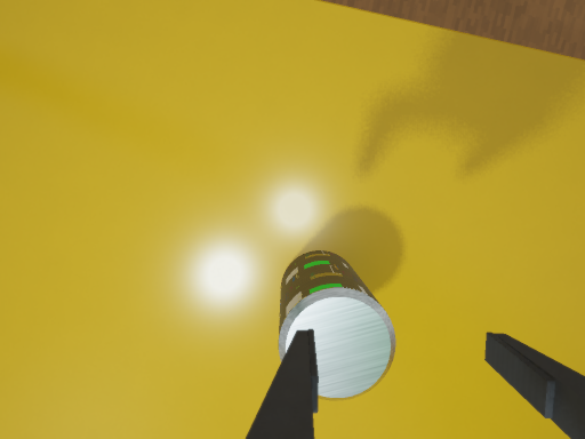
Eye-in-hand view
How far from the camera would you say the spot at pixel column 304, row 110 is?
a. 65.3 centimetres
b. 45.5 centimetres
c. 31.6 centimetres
c. 31.6 centimetres
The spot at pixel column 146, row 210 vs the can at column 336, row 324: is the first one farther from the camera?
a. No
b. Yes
b. Yes
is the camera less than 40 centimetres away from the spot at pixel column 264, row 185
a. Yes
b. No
a. Yes
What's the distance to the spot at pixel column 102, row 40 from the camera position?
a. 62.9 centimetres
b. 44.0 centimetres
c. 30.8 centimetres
c. 30.8 centimetres
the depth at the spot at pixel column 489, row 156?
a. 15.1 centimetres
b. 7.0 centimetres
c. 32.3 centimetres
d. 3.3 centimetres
c. 32.3 centimetres
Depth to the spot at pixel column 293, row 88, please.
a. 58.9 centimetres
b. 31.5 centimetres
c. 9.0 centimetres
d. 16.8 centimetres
b. 31.5 centimetres
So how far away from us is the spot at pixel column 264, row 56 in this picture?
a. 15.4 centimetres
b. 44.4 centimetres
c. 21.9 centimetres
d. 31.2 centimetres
d. 31.2 centimetres
